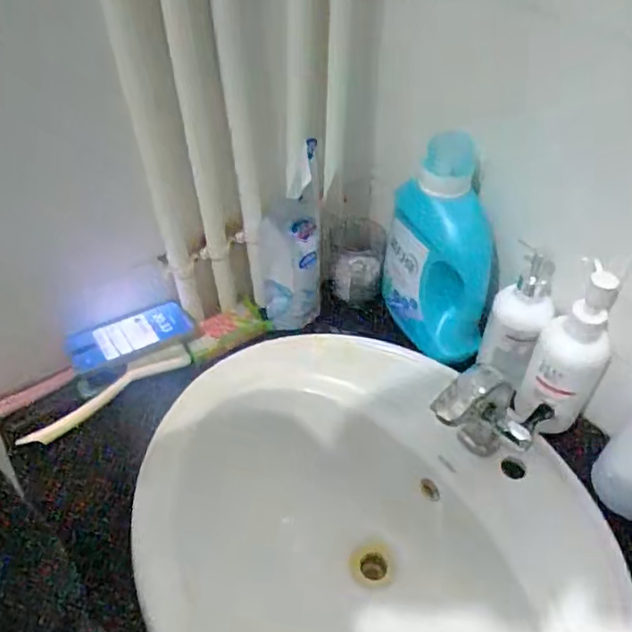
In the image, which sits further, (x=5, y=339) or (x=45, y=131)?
(x=5, y=339)

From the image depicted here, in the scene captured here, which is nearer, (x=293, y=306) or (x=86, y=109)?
(x=86, y=109)

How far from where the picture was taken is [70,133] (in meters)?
0.65

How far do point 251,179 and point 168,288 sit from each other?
18.2cm

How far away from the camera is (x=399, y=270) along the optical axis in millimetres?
765

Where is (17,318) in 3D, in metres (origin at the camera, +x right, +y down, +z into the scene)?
(-0.366, 0.003, 0.729)

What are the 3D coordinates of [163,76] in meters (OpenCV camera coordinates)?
(-0.161, -0.253, 0.628)

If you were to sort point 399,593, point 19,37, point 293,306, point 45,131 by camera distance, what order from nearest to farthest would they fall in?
1. point 19,37
2. point 45,131
3. point 399,593
4. point 293,306

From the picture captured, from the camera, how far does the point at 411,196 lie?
2.246ft

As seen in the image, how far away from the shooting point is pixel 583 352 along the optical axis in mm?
604

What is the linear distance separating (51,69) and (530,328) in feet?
1.89

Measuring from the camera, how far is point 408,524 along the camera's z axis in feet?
2.35

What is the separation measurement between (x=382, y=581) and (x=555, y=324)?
37.4 centimetres

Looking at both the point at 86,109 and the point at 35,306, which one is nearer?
the point at 86,109

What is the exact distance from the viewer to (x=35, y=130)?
2.149 feet

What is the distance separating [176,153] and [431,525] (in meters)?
0.53

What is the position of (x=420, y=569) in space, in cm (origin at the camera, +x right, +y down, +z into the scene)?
(12.5, 30.3, 71.0)

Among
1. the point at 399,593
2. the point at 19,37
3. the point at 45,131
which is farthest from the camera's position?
the point at 399,593

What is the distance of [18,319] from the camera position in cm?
73.0

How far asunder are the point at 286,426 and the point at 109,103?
0.42 metres

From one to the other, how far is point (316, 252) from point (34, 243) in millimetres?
340

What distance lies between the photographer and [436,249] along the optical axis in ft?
2.27

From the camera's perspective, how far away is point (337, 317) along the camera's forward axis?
0.85 meters
